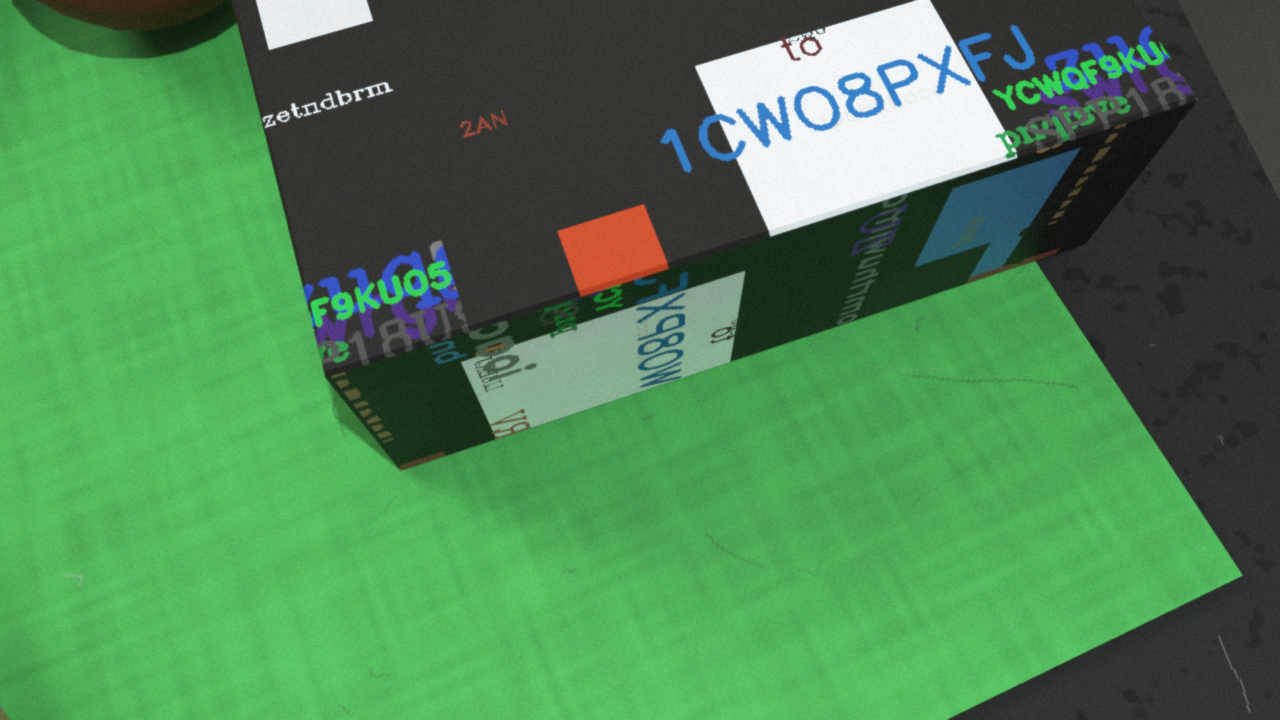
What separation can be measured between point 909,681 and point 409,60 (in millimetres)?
156

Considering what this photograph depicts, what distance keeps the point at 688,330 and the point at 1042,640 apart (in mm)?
96

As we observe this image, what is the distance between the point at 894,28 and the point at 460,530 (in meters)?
0.134

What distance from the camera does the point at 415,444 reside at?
0.217 metres

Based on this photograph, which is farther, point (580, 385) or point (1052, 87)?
point (580, 385)

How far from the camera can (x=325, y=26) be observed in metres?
0.203

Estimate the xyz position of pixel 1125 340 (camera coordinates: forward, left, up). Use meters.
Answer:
(0.240, -0.111, 0.004)

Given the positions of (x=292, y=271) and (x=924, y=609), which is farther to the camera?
(x=292, y=271)

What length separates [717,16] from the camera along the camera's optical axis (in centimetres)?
20.3

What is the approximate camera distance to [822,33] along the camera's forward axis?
0.201 meters

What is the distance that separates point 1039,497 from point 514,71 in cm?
14.0

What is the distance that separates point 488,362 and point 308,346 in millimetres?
68

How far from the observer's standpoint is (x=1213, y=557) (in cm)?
21.9

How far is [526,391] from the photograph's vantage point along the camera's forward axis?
211 millimetres

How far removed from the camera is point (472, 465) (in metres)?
0.229

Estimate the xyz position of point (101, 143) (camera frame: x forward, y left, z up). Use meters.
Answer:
(0.262, 0.135, 0.054)

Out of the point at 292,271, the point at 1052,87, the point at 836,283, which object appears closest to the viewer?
the point at 1052,87

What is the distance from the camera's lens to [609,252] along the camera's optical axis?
18.3cm

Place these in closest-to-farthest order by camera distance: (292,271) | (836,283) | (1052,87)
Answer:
(1052,87) → (836,283) → (292,271)

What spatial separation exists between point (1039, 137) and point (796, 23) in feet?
0.165

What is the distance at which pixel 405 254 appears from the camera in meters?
0.184

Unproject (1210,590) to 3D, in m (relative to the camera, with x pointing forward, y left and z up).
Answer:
(0.216, -0.118, -0.047)
